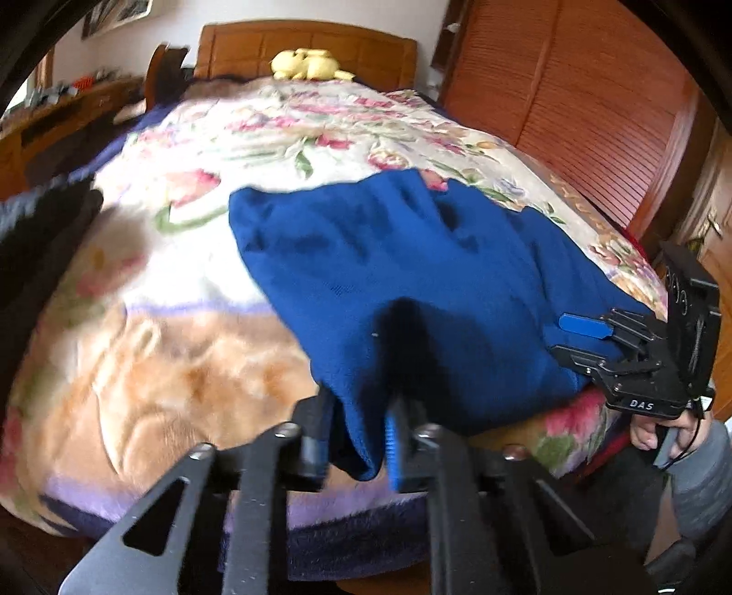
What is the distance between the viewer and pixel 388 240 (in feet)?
0.795

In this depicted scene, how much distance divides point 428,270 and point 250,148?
0.430m

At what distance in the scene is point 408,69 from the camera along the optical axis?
55.18 inches

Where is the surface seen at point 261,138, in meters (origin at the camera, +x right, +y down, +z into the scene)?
(-0.203, -0.350, 0.488)

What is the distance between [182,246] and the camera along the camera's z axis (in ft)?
0.767

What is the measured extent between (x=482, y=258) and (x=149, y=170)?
1.755ft

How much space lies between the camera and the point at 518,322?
183 millimetres

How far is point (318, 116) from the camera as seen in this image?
2.372ft

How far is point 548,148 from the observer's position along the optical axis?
2.648 feet

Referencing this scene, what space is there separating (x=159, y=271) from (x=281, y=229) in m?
0.120

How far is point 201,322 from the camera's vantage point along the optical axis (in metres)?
0.174

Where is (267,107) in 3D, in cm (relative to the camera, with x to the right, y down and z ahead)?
(-31.2, -67.5, 74.8)

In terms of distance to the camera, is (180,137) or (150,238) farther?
(180,137)

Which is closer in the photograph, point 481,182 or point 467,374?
point 467,374

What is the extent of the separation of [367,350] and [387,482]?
0.074m

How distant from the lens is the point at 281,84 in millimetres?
1059

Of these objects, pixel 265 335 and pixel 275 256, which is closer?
pixel 265 335
